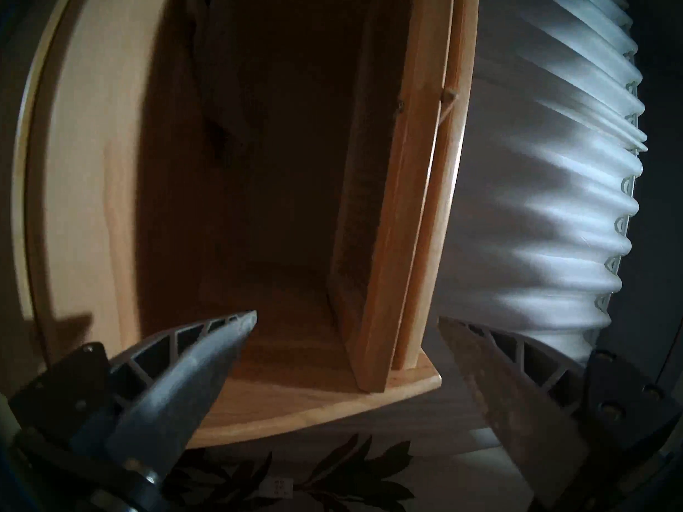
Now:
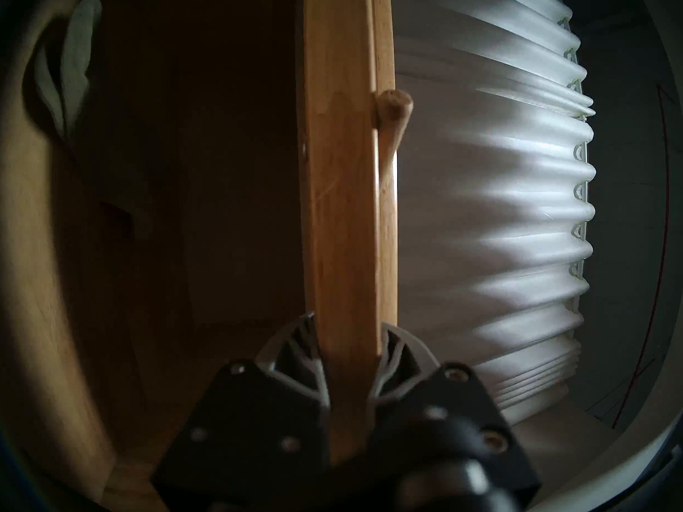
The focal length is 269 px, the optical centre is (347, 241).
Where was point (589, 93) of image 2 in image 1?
[644, 129]
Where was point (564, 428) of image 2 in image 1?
hidden
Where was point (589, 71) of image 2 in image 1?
[647, 107]
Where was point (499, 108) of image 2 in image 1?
[557, 125]
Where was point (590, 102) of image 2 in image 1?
[644, 138]
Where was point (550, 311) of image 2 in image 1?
[567, 338]
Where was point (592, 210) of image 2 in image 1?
[629, 246]
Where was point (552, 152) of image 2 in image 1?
[600, 179]
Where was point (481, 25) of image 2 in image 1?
[551, 42]
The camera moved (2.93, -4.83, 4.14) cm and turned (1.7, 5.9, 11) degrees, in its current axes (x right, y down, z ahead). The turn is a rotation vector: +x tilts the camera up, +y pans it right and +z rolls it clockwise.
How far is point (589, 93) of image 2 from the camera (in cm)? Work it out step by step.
Same point in image 1: (644, 129)
Lens distortion: too large to triangulate
Depth ~ 147.2 cm
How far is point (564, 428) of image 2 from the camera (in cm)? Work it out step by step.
Same point in image 1: hidden, so can't triangulate
Depth ~ 145.1 cm
